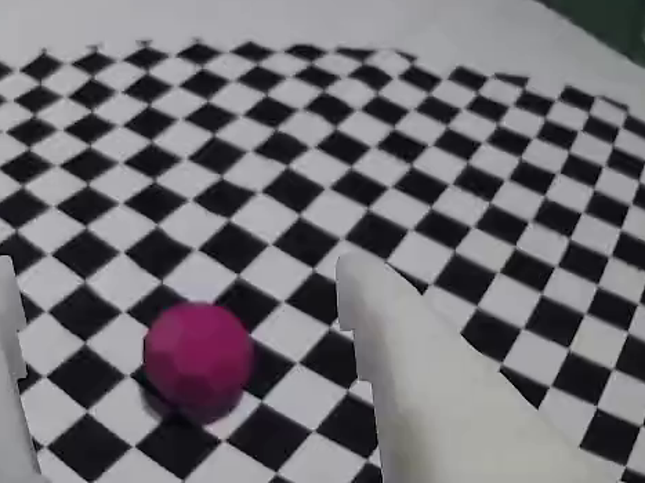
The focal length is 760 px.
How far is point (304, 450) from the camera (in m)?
0.22
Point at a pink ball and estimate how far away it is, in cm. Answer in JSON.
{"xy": [198, 356], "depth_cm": 21.1}
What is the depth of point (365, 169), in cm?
32.9
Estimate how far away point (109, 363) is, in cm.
23.8
